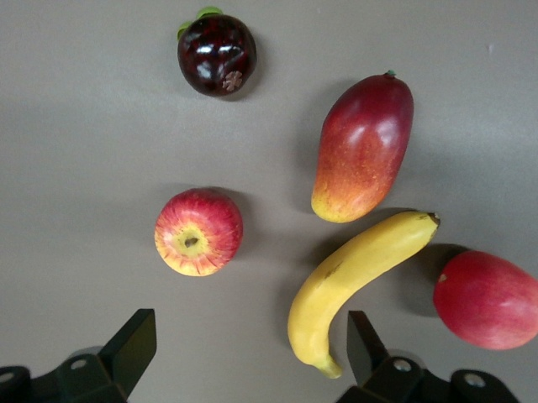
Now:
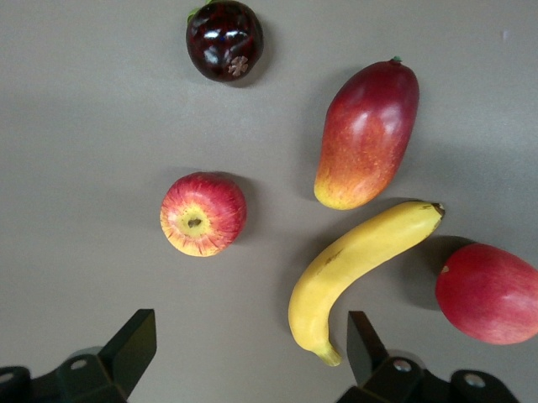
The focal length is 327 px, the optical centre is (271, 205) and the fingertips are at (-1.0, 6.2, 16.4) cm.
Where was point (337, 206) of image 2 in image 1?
[336, 219]
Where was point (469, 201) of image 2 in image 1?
[462, 209]
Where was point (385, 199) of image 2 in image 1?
[381, 209]
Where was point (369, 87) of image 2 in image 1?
[365, 101]
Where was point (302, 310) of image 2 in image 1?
[302, 324]
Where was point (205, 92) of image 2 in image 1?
[196, 106]
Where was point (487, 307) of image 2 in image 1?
[486, 315]
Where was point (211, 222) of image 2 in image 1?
[208, 241]
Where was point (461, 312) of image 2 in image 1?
[461, 320]
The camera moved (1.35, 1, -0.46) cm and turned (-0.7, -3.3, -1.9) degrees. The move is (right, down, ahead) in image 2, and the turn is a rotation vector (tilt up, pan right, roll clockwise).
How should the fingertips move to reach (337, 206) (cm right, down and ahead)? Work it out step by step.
Same point in image 1: (336, 219)
Lens distortion: small
With the camera's turn undone = (336, 219) rotated by (0.7, 3.3, 1.9) degrees = (355, 218)
Shift in x = 355 - 337 = 18 px
Pixels from centre = 355 - 271 = 84 px
Depth = (focal length · move right - pixels from centre · move ahead) / shift = (327 · 1.35 - 84 · (-0.46)) / 18 = (441.45 - (-38.64)) / 18 = 480.09 / 18 = 26.7 cm
Right of the camera = (x - centre x) · depth / focal length = (337 - 271) · 26.7 / 327 = 5.4 cm
Down from the camera = (y - centre y) · depth / focal length = (206 - 205) · 26.7 / 327 = 0.1 cm
From the fingertips = (right, down, depth) - fingertips = (5.4, 0.1, 26.7) - (-1.0, 6.2, 16.4) = (6.4, -6.1, 10.3) cm
Between the fingers? no
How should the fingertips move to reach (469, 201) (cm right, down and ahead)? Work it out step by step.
Same point in image 1: (462, 209)
Lens distortion: small
With the camera's turn undone = (462, 209) rotated by (0.7, 3.3, 1.9) degrees = (488, 212)
Shift in x = 488 - 469 = 19 px
Pixels from centre = 488 - 271 = 217 px
Depth = (focal length · move right - pixels from centre · move ahead) / shift = (327 · 1.35 - 217 · (-0.46)) / 19 = (441.45 - (-99.82)) / 19 = 541.27 / 19 = 28.5 cm
Right of the camera ≈ 17.4 cm
Down from the camera ≈ -0.4 cm
From the fingertips = (right, down, depth) - fingertips = (17.4, -0.4, 28.5) - (-1.0, 6.2, 16.4) = (18.4, -6.6, 12.1) cm
Between the fingers? no
